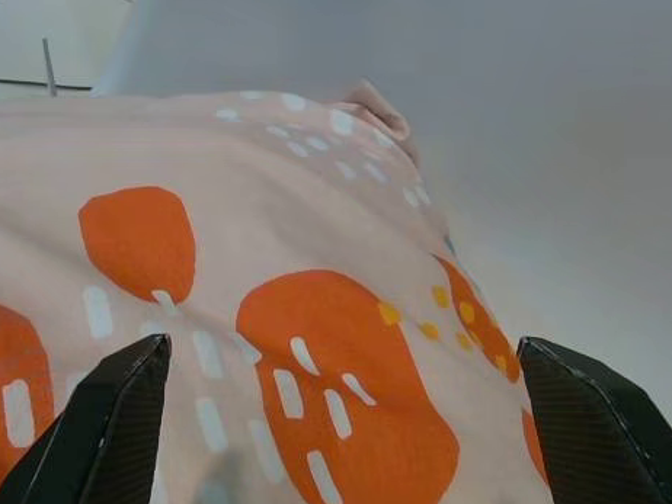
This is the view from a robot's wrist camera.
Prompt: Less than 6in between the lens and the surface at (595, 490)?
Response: yep

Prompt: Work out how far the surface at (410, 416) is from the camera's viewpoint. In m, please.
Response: around 0.17m

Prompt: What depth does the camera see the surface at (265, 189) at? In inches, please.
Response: around 8in

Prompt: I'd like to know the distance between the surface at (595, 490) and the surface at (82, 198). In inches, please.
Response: around 6in

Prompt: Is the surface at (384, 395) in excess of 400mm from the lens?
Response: nope

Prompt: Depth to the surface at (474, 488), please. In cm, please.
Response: around 16cm

